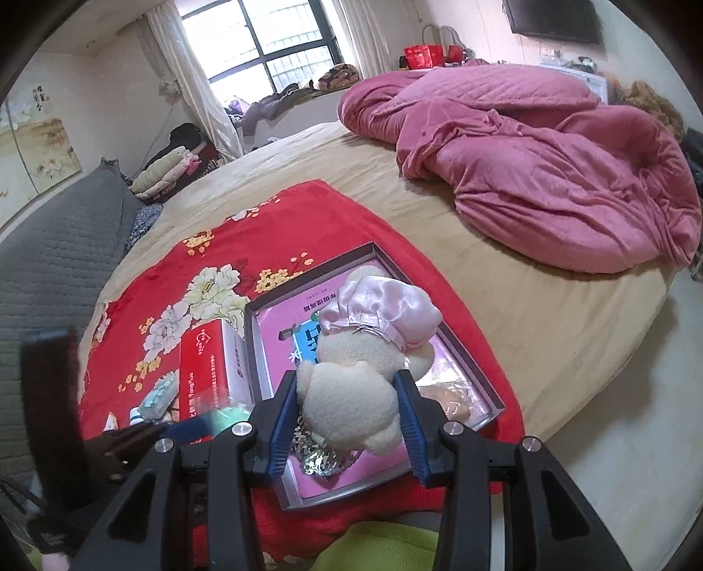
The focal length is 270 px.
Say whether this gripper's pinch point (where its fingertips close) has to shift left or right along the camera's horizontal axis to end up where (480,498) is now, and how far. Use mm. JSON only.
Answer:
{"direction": "right", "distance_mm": 31}

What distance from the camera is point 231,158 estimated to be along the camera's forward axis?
1981 mm

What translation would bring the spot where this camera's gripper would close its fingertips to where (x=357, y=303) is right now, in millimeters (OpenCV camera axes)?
(3, -38, 4)

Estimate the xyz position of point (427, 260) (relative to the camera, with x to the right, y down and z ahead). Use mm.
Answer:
(113, -68, 374)

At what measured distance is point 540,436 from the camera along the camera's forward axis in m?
0.220

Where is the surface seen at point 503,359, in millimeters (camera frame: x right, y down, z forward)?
(174, 59, 263)

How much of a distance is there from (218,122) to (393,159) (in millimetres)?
2082

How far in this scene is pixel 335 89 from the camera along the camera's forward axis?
2.196m

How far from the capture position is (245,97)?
238.7 centimetres

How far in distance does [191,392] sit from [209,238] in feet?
1.821

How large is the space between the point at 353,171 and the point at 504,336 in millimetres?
654

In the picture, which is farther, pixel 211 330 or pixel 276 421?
pixel 211 330

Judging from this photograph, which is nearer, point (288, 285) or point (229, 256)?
point (288, 285)

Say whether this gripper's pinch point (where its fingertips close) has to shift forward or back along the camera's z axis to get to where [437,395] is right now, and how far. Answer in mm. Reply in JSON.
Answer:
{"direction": "forward", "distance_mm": 88}

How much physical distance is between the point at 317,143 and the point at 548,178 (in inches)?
42.99

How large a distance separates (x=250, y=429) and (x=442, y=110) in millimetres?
739

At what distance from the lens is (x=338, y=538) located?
19.4 cm

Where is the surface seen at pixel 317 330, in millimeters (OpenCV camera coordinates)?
(-41, 31, 358)

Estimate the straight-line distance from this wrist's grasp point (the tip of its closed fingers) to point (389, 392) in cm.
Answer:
2.6

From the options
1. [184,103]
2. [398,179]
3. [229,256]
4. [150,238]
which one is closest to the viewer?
[229,256]

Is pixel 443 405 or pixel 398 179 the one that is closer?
pixel 443 405

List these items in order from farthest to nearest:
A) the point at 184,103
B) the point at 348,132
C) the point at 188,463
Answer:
1. the point at 184,103
2. the point at 348,132
3. the point at 188,463

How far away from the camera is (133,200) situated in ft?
4.322

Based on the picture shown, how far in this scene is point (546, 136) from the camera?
299 millimetres

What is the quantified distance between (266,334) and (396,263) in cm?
21.8

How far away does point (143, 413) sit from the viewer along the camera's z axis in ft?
0.940

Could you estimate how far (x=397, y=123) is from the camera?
0.667 meters
